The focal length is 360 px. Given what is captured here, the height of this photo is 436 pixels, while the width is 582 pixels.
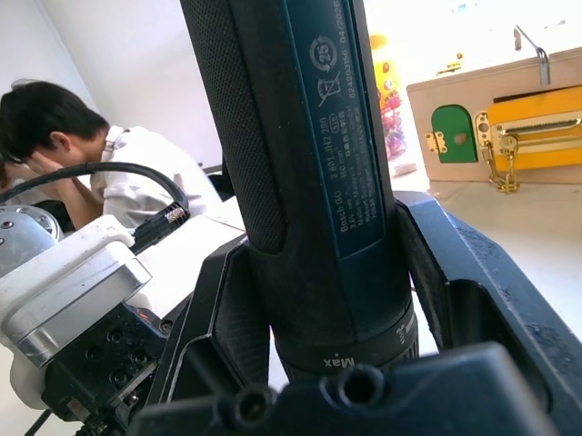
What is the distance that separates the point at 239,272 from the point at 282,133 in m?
0.031

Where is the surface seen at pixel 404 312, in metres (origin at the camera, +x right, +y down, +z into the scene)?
(0.025, 0.022, 0.080)

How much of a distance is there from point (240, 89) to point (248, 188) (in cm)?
1.8

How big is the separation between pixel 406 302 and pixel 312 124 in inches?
1.81

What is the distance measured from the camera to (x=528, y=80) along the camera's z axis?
265 mm

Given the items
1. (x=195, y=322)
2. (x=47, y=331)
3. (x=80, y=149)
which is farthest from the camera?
(x=80, y=149)

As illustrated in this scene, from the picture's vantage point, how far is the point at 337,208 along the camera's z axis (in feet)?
0.216

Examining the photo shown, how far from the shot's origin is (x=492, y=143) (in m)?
0.294

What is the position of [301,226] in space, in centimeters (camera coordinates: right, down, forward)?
(0.2, 0.2, 6.6)

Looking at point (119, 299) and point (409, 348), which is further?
point (119, 299)

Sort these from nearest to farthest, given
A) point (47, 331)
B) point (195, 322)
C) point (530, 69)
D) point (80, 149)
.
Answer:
point (195, 322)
point (47, 331)
point (530, 69)
point (80, 149)

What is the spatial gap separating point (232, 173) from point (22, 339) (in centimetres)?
9.5

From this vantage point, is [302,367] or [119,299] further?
[119,299]

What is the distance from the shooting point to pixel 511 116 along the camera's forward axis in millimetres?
276

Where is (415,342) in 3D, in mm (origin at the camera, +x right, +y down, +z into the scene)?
(31, 32, 88)

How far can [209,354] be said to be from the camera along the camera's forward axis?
0.062 metres

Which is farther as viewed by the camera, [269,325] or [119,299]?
[119,299]

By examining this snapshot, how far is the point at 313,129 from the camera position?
6.1 centimetres

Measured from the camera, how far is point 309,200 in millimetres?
65

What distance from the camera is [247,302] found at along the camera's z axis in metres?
0.076

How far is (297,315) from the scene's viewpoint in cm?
7.6

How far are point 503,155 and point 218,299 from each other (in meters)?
0.300
